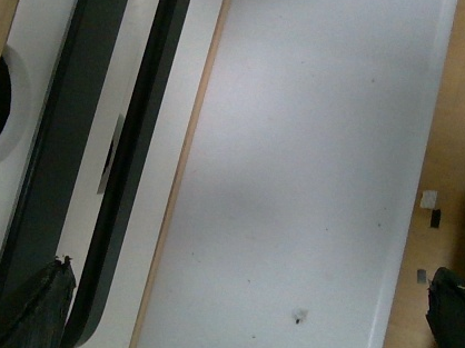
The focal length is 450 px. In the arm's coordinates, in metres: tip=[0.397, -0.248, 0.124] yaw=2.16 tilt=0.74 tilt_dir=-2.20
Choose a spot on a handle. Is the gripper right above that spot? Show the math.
Handle: pixel (131, 109)
Where the gripper would land: (302, 250)
Offset right in the picture ≈ -0.052 m
Offset up in the picture ≈ 0.053 m
Picture right, in the arm's axes = (cos(yaw), sin(yaw)) = (cos(2.16), sin(2.16)) = (-0.556, 0.831)
Picture up, in the arm's axes = (-sin(yaw), cos(yaw)) = (-0.831, -0.556)
Move = offset right × picture right + offset up × picture up = -0.052 × (-0.556, 0.831) + 0.053 × (-0.831, -0.556) = (-0.015, -0.073) m
Target = tip + move = (0.397, -0.248) + (-0.015, -0.073) = (0.382, -0.321) m
Length of the move = √((-0.015)² + (-0.073)²) = 0.075 m
Lined up (within 0.02 m)? 0.075 ≥ 0.02, so no
